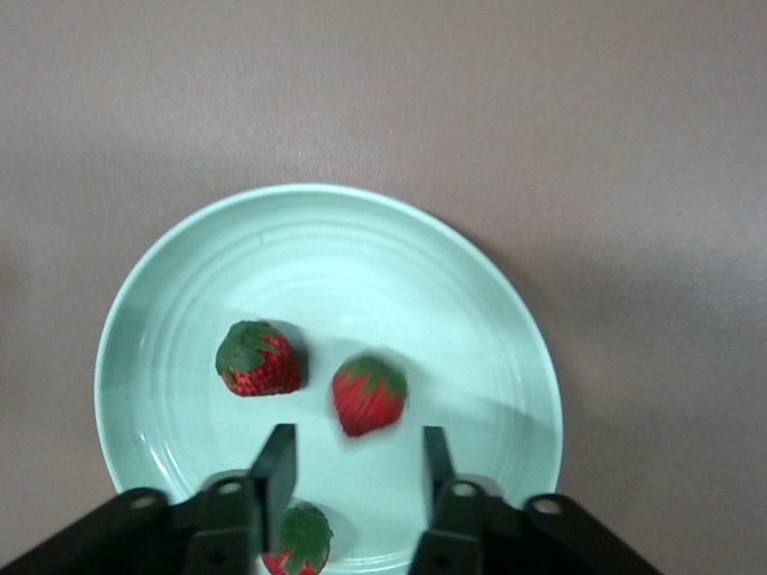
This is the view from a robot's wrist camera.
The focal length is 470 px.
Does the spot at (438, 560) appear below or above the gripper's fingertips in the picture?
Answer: The spot at (438, 560) appears below the gripper's fingertips in the picture.
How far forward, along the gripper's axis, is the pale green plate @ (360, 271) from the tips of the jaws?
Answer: Around 3.9 cm forward.
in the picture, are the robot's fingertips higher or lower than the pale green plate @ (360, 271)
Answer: The robot's fingertips are lower in the picture.
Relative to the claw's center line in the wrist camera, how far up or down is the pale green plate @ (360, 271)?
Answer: Jog 6.8 cm up.
